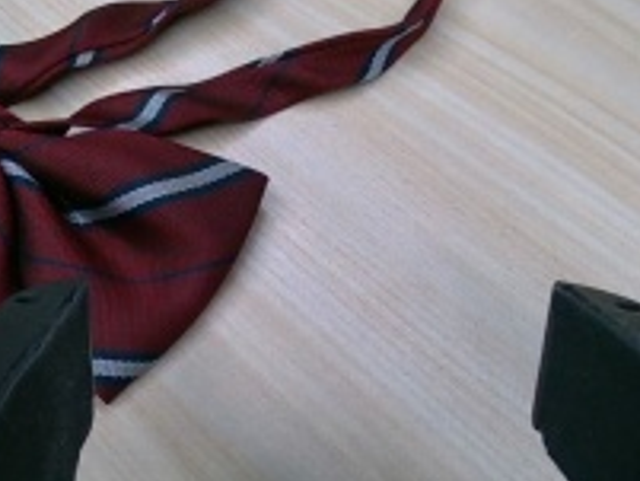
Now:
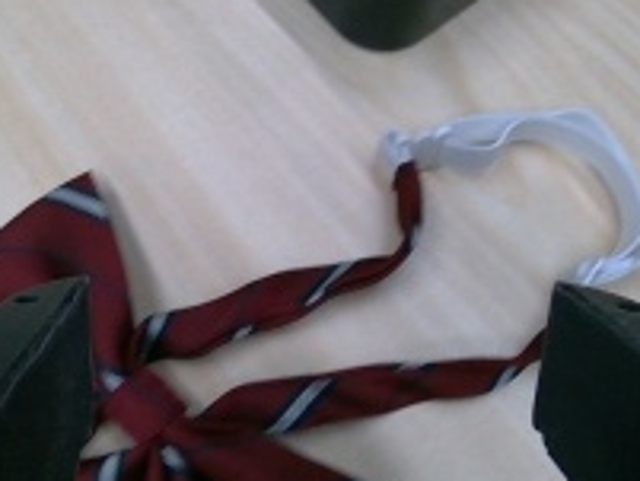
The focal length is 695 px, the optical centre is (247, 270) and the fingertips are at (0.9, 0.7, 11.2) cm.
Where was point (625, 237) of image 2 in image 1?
out of view
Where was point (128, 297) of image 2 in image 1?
out of view
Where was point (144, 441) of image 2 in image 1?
out of view
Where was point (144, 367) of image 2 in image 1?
out of view
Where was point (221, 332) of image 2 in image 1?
[58, 60]
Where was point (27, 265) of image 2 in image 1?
out of view
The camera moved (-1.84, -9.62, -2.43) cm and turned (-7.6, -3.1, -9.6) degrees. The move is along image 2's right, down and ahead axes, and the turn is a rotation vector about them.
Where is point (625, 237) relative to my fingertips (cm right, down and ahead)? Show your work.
In image 1: out of view, so can't triangulate
Estimated depth ≈ 20.1 cm
Right of the camera = (x − centre x) × depth / focal length = (625 − 247) × 20.1 / 695 = 10.9 cm
Down from the camera = (y − centre y) × depth / focal length = (237 − 270) × 20.1 / 695 = -1.0 cm
From the fingertips = (right, down, depth) − fingertips = (10.9, -1.0, 20.1) − (0.9, 0.7, 11.2) = (10.0, -1.7, 8.9) cm
If I closed now, would that point be between the fingertips? no
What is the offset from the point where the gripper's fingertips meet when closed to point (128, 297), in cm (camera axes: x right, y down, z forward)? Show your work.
In image 1: out of view, so can't triangulate
Estimated depth ≈ 18.8 cm
Right of the camera = (x − centre x) × depth / focal length = (128 − 247) × 18.8 / 695 = -3.2 cm
Down from the camera = (y − centre y) × depth / focal length = (297 − 270) × 18.8 / 695 = 0.7 cm
From the fingertips = (right, down, depth) − fingertips = (-3.2, 0.7, 18.8) − (0.9, 0.7, 11.2) = (-4.1, 0.0, 7.6) cm
If I closed now, would that point be between the fingertips? no
